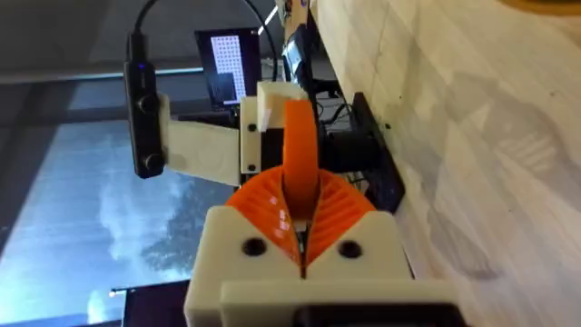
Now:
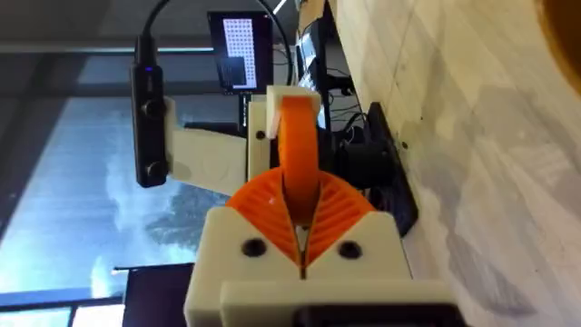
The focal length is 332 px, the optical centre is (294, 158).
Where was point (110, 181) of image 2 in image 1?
[104, 204]
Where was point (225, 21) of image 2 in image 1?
[213, 39]
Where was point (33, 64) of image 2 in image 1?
[23, 94]
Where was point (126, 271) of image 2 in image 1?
[124, 292]
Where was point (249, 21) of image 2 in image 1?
[236, 37]
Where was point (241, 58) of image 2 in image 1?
[230, 74]
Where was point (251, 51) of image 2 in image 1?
[239, 66]
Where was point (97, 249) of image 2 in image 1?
[94, 274]
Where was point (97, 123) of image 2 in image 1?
[90, 147]
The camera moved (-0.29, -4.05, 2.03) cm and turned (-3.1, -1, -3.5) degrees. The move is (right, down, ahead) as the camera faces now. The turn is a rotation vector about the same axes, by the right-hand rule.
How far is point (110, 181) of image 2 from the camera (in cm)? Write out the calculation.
Same point in image 1: (104, 204)
Lens distortion: small
Without the rotation = (104, 204) rotated by (3.1, 1, 3.5) degrees = (111, 174)
Parallax in y = 174 − 181 = -7 px, too small to triangulate
Depth by eye ≈ 218.8 cm
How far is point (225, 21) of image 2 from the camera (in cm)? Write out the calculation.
Same point in image 1: (213, 39)
Lens distortion: small
Without the rotation = (213, 39) rotated by (3.1, 1, 3.5) degrees = (226, 14)
Parallax in y = 14 − 21 = -7 px, too small to triangulate
Depth by eye ≈ 176.1 cm
